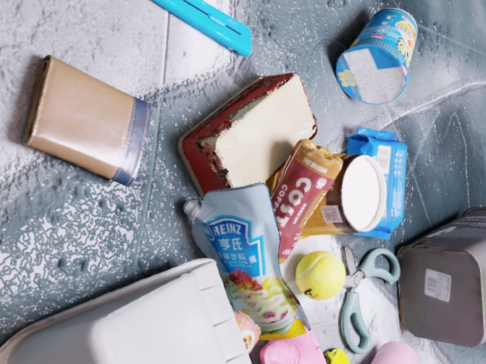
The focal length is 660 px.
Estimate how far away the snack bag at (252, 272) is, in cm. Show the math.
Edges: (223, 189), (266, 340)
True size ≈ 17.5 cm
Size in the image = √((266 - 223)² + (340 - 189)²) = 157 px
Depth = focal length × true size / size in the image = 660 × 17.5 / 157 = 73.6 cm
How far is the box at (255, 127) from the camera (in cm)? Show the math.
Edges: (192, 181), (306, 94)
True size ≈ 16.2 cm
Size in the image = √((306 - 192)² + (181 - 94)²) = 143 px
Depth = focal length × true size / size in the image = 660 × 16.2 / 143 = 74.8 cm
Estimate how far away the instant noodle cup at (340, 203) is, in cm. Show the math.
Edges: (368, 155), (325, 234)
True size ≈ 11.2 cm
Size in the image = √((368 - 325)² + (234 - 155)²) = 90 px
Depth = focal length × true size / size in the image = 660 × 11.2 / 90 = 82.1 cm
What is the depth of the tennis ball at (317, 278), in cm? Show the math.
Edges: (295, 275), (346, 275)
True size ≈ 6.6 cm
Size in the image = 346 - 295 = 51 px
Depth = focal length × true size / size in the image = 660 × 6.6 / 51 = 85.4 cm
